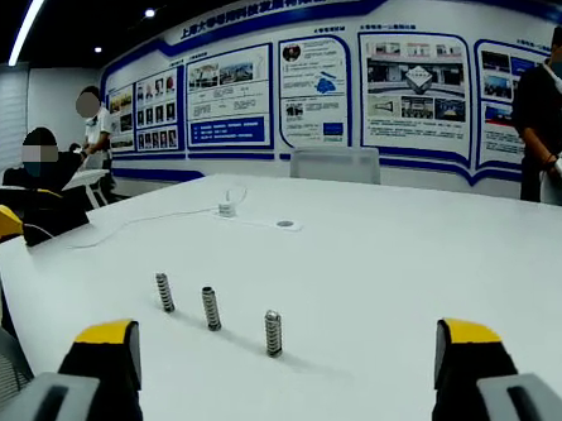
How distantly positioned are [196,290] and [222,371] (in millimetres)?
168

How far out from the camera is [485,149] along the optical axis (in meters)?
1.659

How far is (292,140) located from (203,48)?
1570 mm

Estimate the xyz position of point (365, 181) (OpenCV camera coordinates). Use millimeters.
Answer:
(402, -136, 1217)

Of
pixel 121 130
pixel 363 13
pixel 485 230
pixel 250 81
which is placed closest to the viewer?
pixel 485 230

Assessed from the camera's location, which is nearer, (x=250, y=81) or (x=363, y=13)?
(x=363, y=13)

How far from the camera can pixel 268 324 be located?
0.244m

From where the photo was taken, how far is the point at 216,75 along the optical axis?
2583mm

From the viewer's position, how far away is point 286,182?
1173 millimetres

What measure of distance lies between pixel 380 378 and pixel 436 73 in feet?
7.397

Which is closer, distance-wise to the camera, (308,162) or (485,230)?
(485,230)

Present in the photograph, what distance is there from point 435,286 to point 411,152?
6.306 feet

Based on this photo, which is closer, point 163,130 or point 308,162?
point 308,162

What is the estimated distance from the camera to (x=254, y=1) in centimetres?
215.8

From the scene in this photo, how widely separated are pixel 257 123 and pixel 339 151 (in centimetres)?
151.6

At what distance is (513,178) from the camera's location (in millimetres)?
1582

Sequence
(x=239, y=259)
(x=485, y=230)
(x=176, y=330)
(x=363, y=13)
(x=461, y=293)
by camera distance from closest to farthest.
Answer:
(x=176, y=330) → (x=461, y=293) → (x=239, y=259) → (x=485, y=230) → (x=363, y=13)

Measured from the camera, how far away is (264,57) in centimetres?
229.8

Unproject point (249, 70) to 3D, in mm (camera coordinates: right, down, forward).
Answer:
(-326, -1404, 2403)

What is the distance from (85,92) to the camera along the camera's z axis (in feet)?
6.639

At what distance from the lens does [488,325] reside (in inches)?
9.64

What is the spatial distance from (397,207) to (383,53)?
5.752 ft

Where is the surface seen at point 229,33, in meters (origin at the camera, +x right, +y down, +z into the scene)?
(-0.575, -1.900, 2.380)
